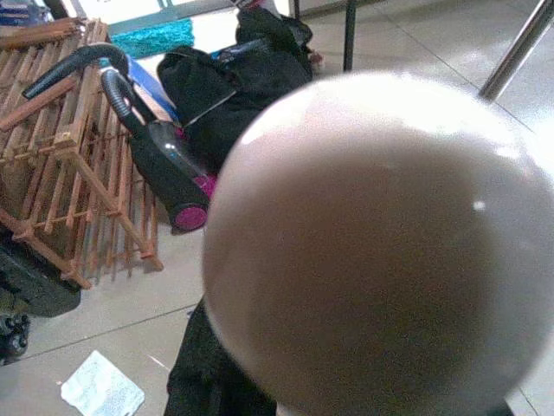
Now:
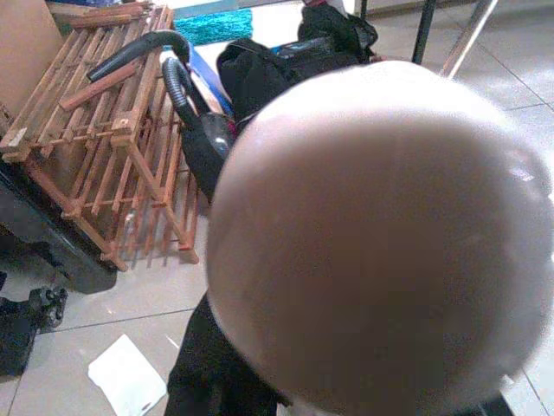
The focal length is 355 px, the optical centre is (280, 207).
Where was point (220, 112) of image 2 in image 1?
[166, 119]
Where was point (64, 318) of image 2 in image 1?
[29, 344]
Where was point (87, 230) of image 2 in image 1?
[43, 250]
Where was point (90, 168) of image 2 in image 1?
[38, 187]
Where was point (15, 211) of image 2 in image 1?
out of view
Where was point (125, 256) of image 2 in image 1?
[87, 273]
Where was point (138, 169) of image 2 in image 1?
[89, 182]
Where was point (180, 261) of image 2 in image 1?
[145, 270]
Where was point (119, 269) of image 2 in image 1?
[82, 287]
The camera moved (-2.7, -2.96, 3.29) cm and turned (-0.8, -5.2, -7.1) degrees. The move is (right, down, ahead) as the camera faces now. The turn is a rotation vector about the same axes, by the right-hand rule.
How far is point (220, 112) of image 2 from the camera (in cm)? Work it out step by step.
Same point in image 1: (166, 119)
Lens distortion: small
Corrected for the turn = (166, 119) rotated by (0.8, 5.2, 7.1) degrees = (212, 105)
Shift in x = 212 − 220 = -8 px, too small to triangulate
Depth by eye ≈ 88.7 cm
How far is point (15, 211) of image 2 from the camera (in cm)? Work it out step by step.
Same point in image 1: out of view, so can't triangulate
Depth by eye ≈ 65.9 cm
